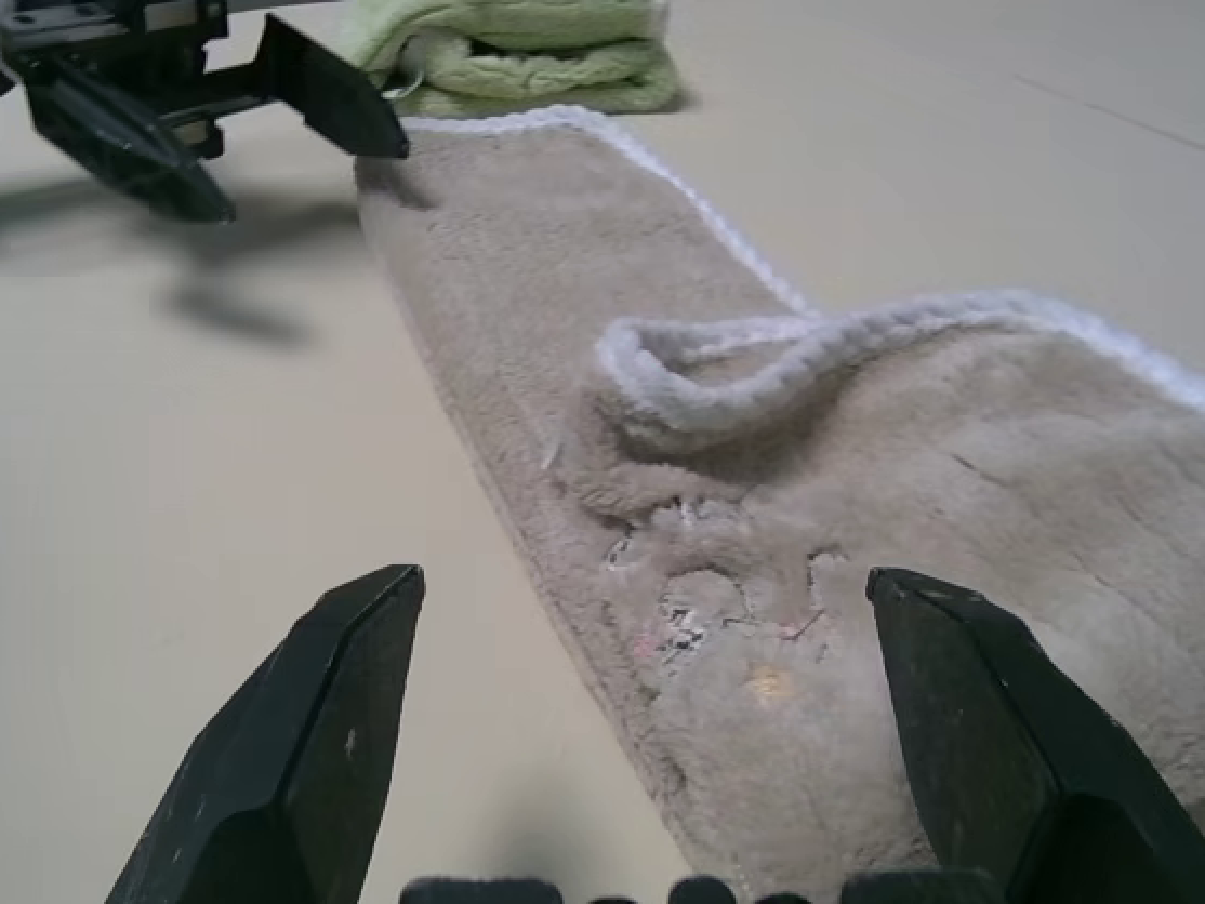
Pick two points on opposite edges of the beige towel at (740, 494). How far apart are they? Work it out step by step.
Actual size ≈ 13.1 cm
Edge pixels: (543, 593), (1094, 318)
Apparent size = √((1094 - 543)² + (593 - 318)²) = 616 px
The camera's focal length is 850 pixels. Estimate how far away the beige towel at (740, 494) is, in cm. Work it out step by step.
Distance = focal length · actual size / apparent size = 850 · 13.1 / 616 = 18.1 cm
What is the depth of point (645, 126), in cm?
38.6
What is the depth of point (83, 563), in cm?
19.3
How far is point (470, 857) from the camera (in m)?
0.142
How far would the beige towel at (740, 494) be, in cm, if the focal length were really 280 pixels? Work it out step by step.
Distance = focal length · actual size / apparent size = 280 · 13.1 / 616 = 6.0 cm
